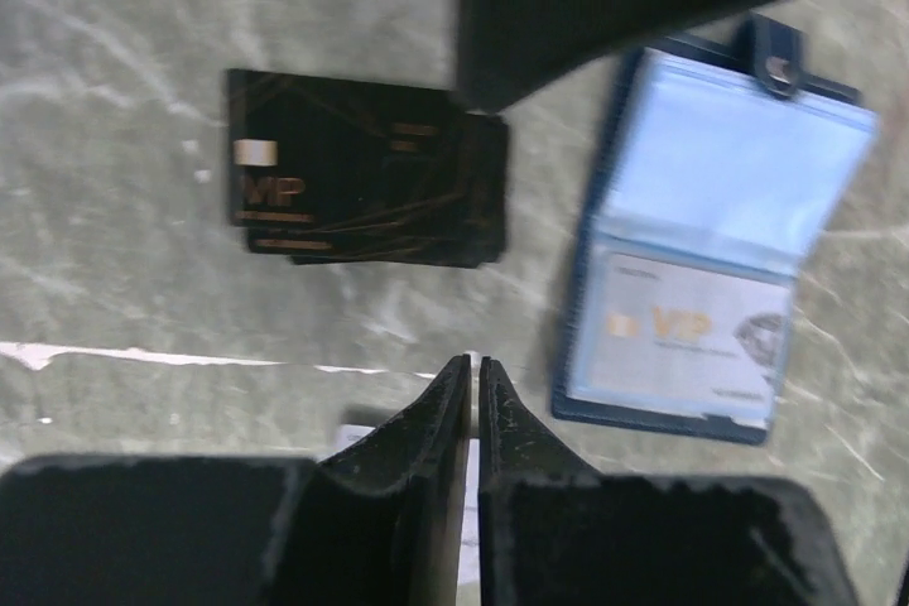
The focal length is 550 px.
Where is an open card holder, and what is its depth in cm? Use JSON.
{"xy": [735, 164], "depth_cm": 20.8}
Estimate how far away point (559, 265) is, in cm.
22.6
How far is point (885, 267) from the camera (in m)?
0.253
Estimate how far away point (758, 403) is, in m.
0.232
